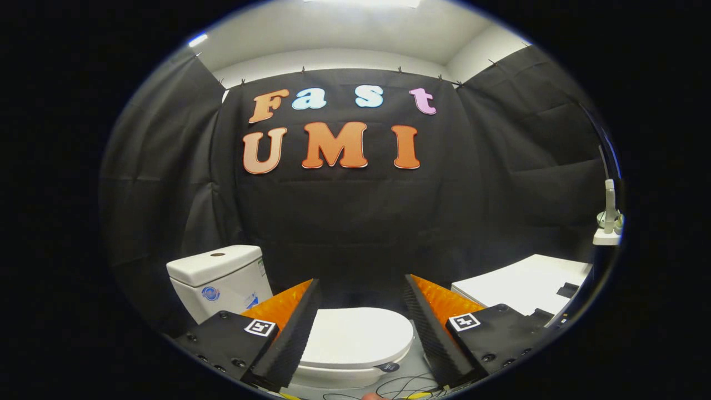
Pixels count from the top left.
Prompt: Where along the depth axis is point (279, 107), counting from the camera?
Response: 104 centimeters

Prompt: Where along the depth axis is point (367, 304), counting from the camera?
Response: 109 centimeters

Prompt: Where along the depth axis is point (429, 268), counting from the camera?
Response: 113 centimeters

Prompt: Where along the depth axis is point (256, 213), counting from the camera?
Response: 104 centimeters

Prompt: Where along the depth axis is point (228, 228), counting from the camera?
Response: 105 centimeters

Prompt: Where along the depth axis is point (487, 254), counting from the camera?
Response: 113 centimeters

